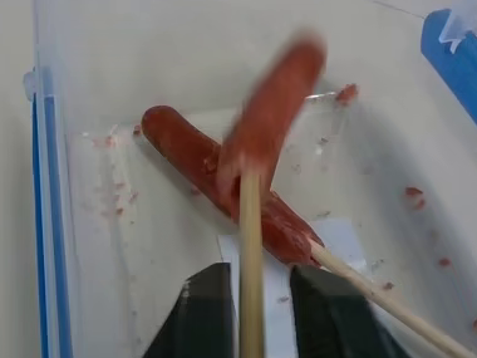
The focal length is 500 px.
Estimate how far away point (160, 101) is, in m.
0.231
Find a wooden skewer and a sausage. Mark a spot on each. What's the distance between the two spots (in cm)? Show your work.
Wooden skewer: at (438, 338), depth: about 16.2 cm
Sausage: at (251, 146), depth: about 16.1 cm
Gap across the image: about 8.8 cm
Depth gap = 16.2 - 16.1 = 0.1 cm
Straight-line distance = sqrt(gap across the image^2 + depth gap^2) = sqrt(8.8^2 + 0.1^2) = 8.8 cm
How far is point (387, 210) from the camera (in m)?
0.198
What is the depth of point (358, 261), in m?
0.184
